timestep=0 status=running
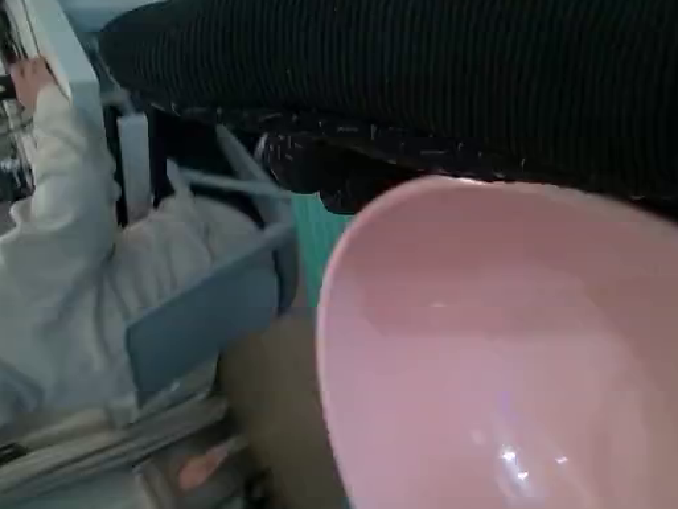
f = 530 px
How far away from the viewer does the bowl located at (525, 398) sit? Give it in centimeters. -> 16.7
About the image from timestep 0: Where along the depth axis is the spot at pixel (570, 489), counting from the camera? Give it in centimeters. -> 16.2
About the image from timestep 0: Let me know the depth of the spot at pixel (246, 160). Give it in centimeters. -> 113.4
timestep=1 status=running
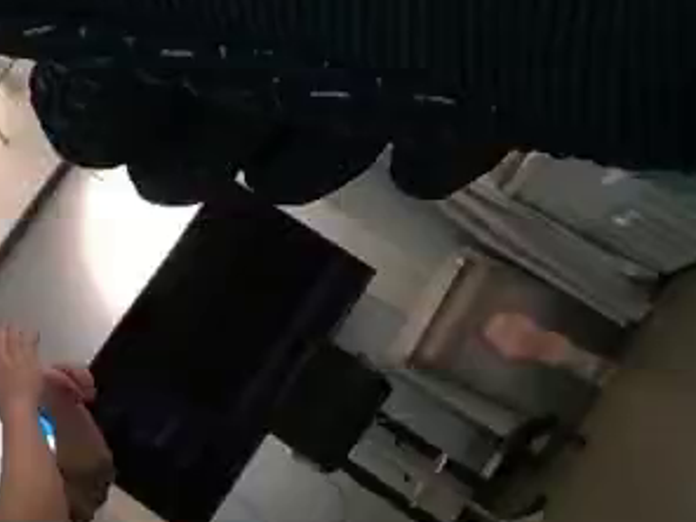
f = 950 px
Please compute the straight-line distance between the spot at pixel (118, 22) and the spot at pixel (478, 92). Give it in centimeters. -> 2.7
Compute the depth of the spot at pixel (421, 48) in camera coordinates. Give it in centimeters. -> 6.4
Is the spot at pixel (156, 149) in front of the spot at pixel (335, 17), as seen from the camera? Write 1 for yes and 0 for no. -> 0
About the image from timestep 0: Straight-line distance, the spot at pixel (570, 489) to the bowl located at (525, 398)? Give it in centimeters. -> 3.0
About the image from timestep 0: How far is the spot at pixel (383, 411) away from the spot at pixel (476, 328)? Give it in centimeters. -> 4.0
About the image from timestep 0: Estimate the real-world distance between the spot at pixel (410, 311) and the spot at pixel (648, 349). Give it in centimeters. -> 6.0
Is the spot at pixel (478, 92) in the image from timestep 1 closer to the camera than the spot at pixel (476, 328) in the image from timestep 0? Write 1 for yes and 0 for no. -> 1
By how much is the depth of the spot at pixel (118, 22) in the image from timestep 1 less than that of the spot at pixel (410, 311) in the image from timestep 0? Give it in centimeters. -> 7.7
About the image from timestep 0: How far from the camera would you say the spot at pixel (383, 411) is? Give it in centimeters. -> 16.5
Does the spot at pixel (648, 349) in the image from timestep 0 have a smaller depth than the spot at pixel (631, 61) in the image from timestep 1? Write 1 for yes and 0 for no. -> 0
